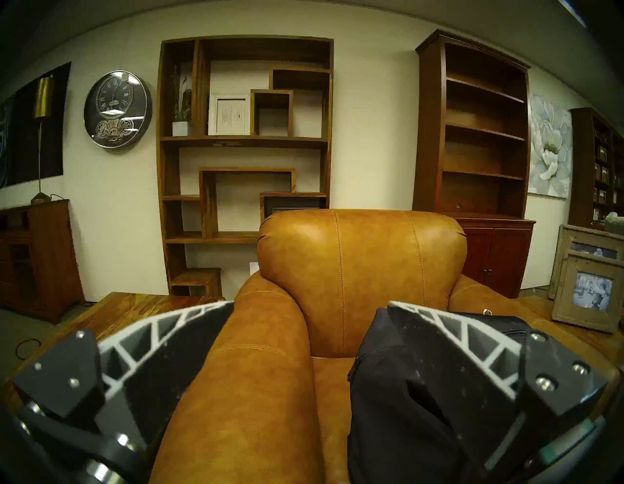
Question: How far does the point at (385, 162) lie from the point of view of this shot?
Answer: 1.82 meters

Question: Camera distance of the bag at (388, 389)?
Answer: 0.28 meters

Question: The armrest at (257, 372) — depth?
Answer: 0.42 meters

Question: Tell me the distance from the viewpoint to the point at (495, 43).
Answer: 1.64 meters

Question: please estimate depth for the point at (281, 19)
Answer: 1.49 meters

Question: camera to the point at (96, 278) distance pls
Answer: 1.80 meters

